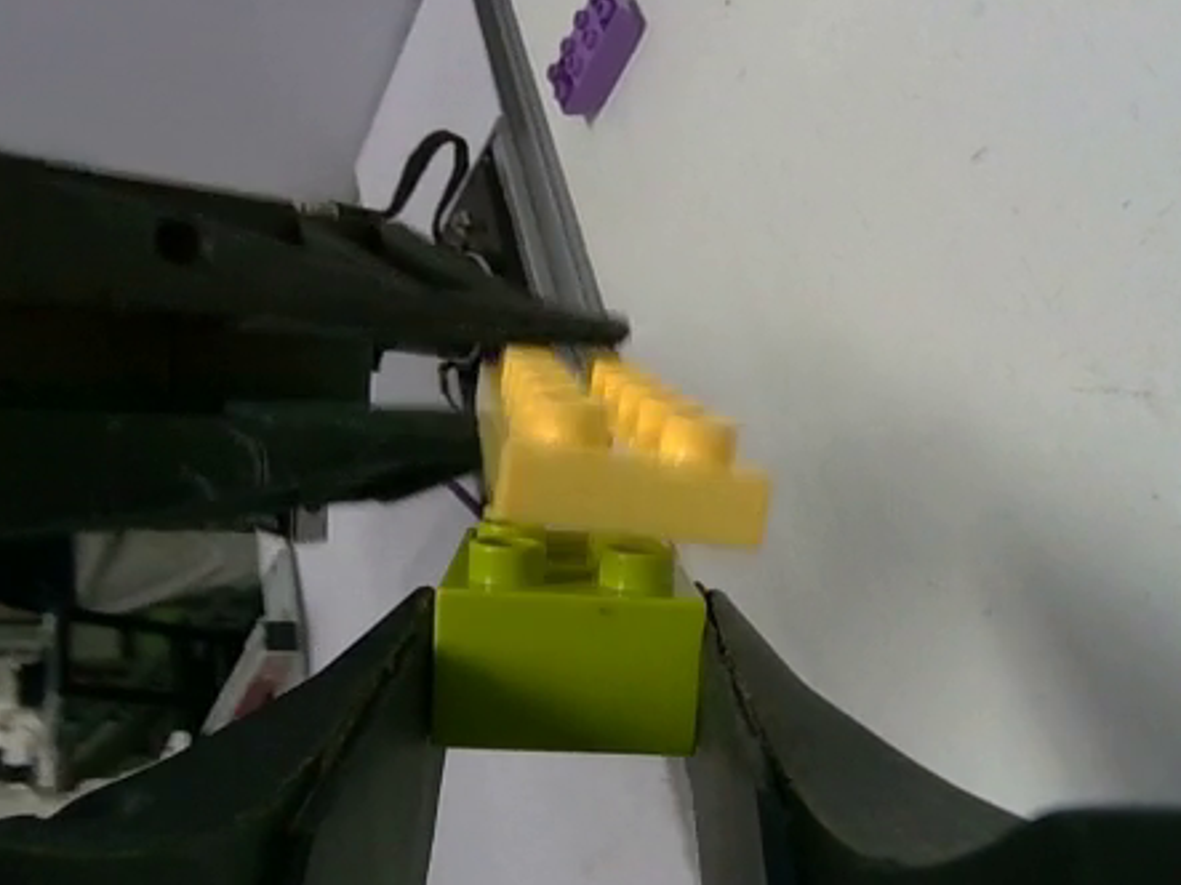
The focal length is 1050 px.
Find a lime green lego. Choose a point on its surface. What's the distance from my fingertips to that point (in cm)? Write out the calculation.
Where the fingertips would meet: pixel (575, 611), depth ≈ 14.9 cm
Lime green lego: pixel (569, 633), depth ≈ 12.4 cm
Ahead = object depth - fingertip depth = 12.4 - 14.9 = -2.5 cm
Right of the fingertips ≈ 0.0 cm
Down from the fingertips ≈ 0.0 cm
Straight-line distance = √(ahead² + right² + down²) = √((-2.5)² + 0.0² + 0.0²) = 2.5 cm
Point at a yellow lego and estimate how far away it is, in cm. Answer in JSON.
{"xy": [614, 454], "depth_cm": 12.5}
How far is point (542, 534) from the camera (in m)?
0.136
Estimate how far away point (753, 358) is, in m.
0.423
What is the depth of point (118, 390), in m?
0.196
